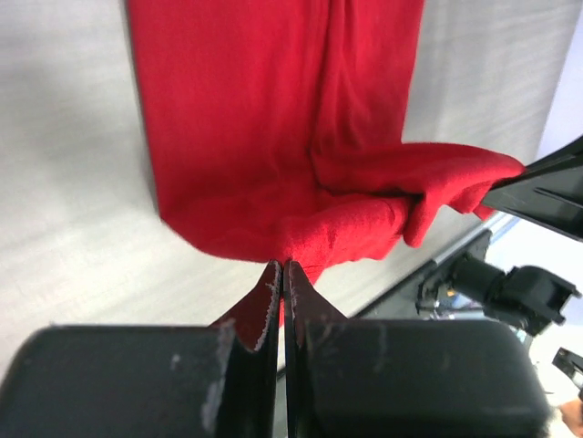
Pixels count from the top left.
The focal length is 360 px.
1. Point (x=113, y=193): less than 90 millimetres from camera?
no
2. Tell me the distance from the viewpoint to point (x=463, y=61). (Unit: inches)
approx. 14.8 inches
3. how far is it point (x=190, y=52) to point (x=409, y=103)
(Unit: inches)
approx. 8.9 inches
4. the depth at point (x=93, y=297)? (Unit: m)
approx. 0.214 metres
